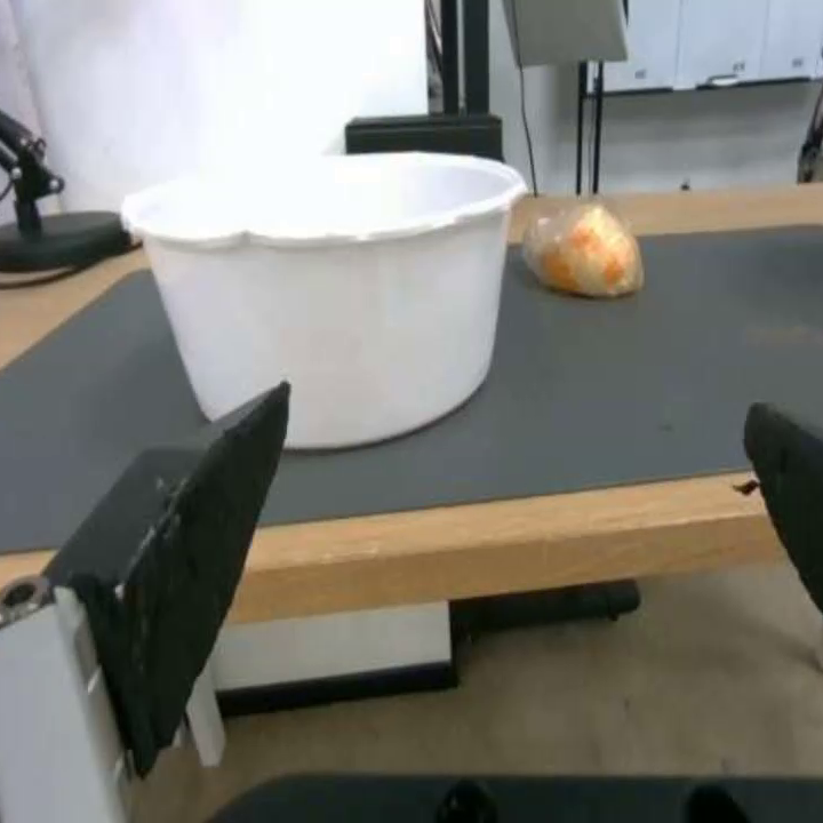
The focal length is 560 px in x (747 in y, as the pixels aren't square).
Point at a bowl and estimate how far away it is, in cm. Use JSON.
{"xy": [335, 287], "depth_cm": 26.8}
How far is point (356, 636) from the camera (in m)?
1.118
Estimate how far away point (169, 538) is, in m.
0.086
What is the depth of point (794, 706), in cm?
111.6
